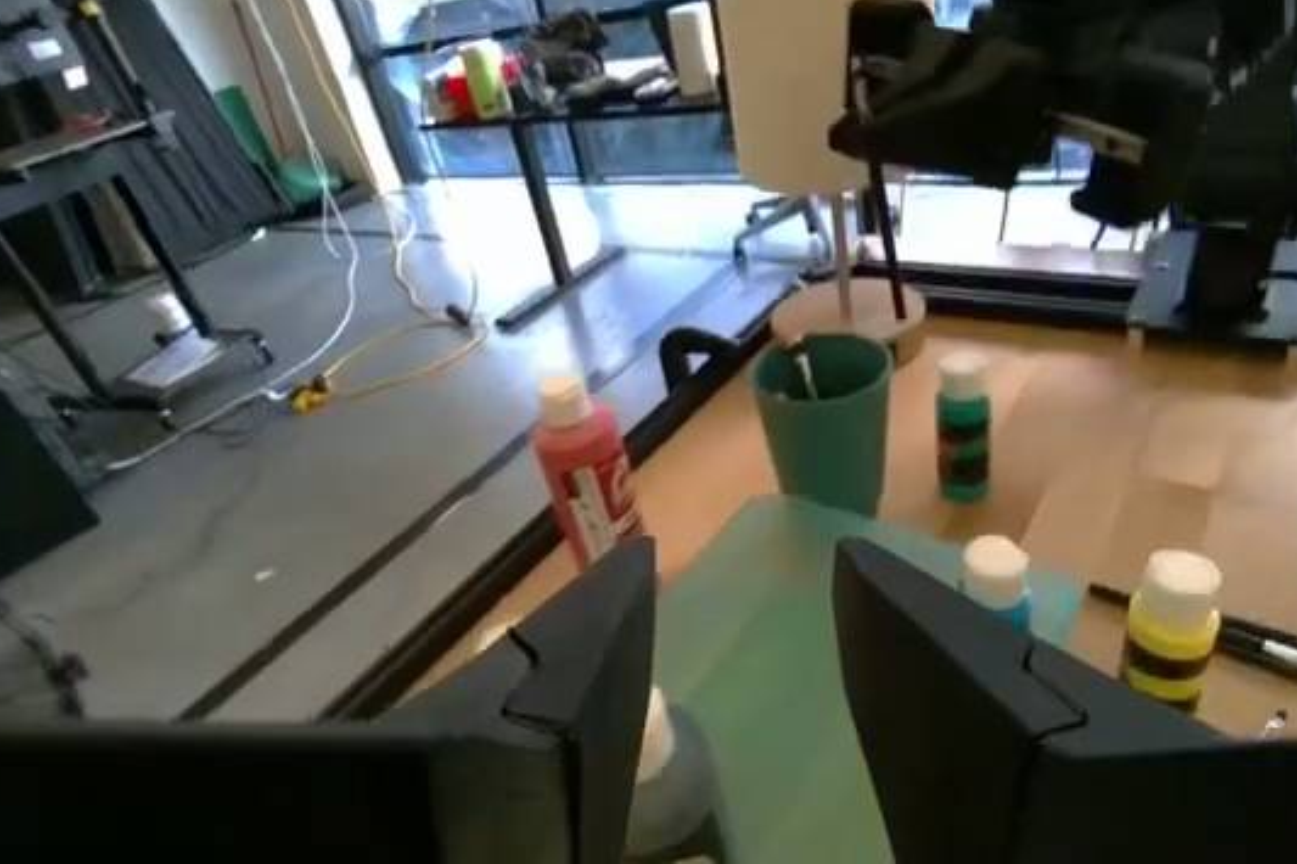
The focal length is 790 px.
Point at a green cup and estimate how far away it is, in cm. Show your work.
Position in the image: (826, 429)
Endpoints: (759, 417), (885, 427)
Size in the image = √((885 − 759)² + (427 − 417)²) = 126 px
Physical size ≈ 7.5 cm
Distance = focal length × physical size / size in the image = 790 × 7.5 / 126 = 47.0 cm
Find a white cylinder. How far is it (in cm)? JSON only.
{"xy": [794, 27], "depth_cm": 54.9}
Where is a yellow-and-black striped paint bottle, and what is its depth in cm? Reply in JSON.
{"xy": [1174, 612], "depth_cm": 32.7}
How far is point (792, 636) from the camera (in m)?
0.467
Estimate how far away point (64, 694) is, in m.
1.381
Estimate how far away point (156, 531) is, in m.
2.313
